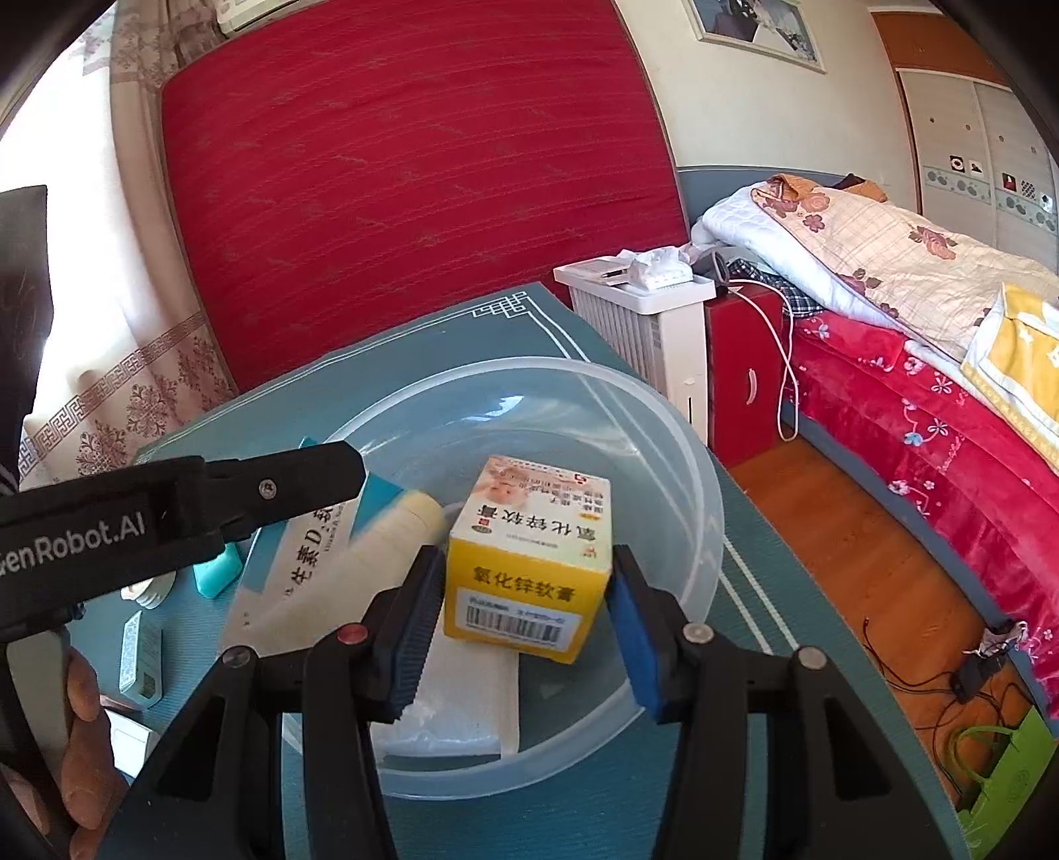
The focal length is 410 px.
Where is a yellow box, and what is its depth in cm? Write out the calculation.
Location: (531, 542)
Opposite edges: (450, 539), (608, 576)
Span in pixels = sqrt((608 - 450)**2 + (576 - 539)**2) = 162 px
Real span ~ 4.3 cm
Depth = focal length * real span / span in pixels = 410 * 4.3 / 162 = 10.9 cm
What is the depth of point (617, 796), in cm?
9.4
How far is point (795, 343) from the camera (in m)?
1.003
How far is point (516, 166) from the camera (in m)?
1.065
